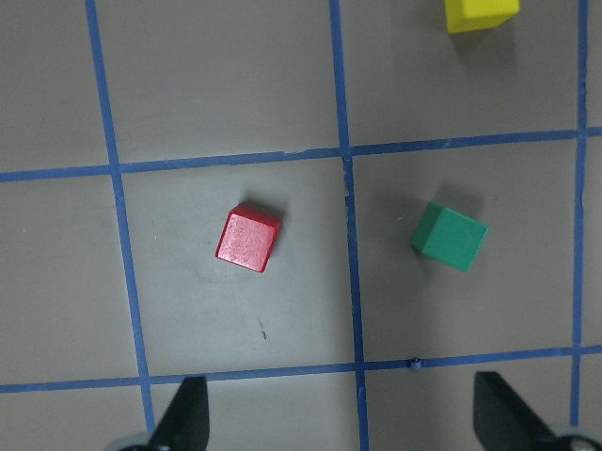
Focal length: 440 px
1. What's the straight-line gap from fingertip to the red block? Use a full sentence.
Distance from the claw tips to the red block is estimated at 10.3in.
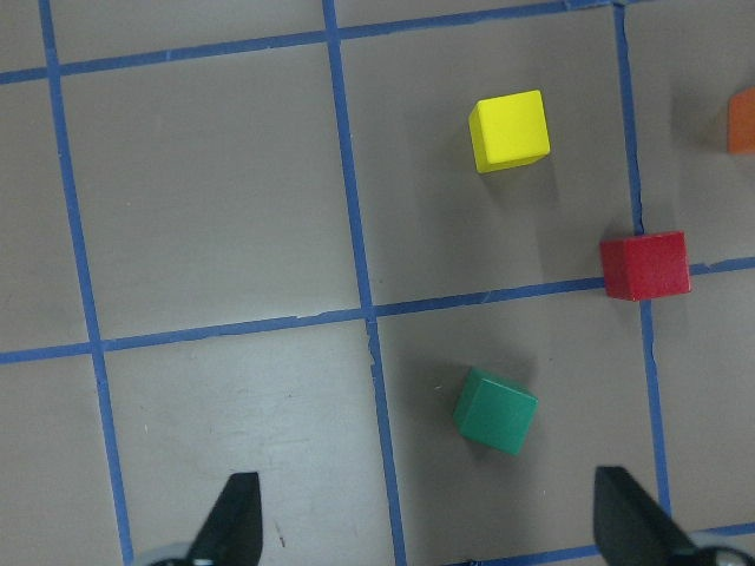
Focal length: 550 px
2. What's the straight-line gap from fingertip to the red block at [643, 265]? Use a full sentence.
Distance from the claw tips to the red block at [643, 265] is estimated at 13.1in.
